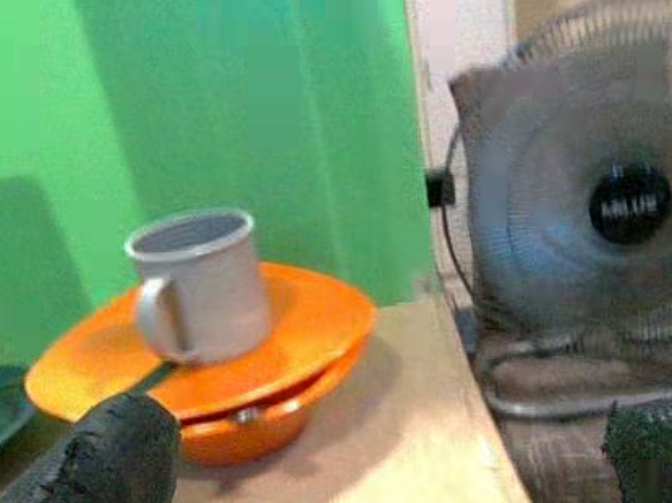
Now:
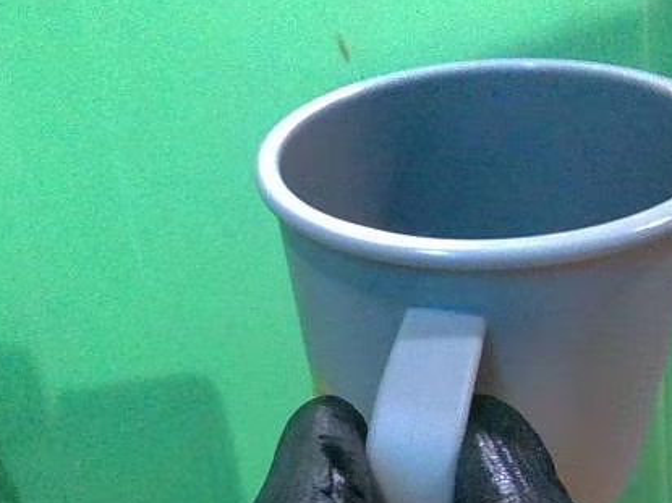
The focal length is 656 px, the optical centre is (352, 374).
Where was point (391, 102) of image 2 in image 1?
out of view
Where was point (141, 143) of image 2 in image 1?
out of view
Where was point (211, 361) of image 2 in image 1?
[32, 163]
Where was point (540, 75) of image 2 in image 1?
out of view
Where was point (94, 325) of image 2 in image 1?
out of view
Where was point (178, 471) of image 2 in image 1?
[22, 246]
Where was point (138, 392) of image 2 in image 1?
out of view
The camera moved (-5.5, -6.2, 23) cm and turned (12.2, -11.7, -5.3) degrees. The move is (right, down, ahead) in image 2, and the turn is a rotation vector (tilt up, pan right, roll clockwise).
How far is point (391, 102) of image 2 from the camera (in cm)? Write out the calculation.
In image 1: out of view, so can't triangulate
Depth by eye ≈ 14.3 cm
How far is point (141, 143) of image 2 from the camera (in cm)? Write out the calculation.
In image 1: out of view, so can't triangulate
Depth by eye ≈ 35.5 cm
